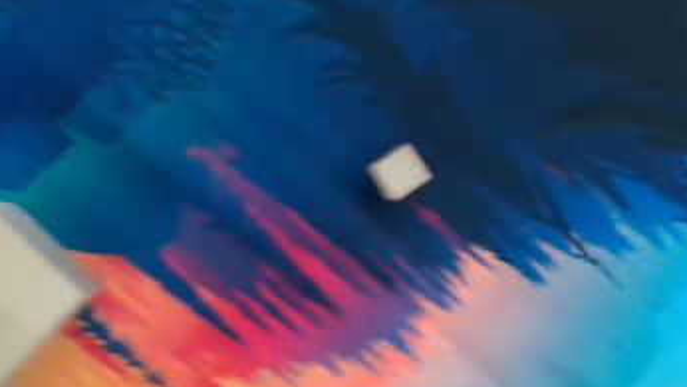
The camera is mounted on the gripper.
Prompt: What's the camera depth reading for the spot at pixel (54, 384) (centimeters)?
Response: 43.0 centimeters

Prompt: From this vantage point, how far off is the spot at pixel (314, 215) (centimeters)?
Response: 44.8 centimeters

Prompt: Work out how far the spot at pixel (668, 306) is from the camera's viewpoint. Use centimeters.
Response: 47.1 centimeters

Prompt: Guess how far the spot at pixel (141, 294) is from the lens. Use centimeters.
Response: 43.7 centimeters

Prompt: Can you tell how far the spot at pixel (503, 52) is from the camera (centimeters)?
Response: 46.2 centimeters

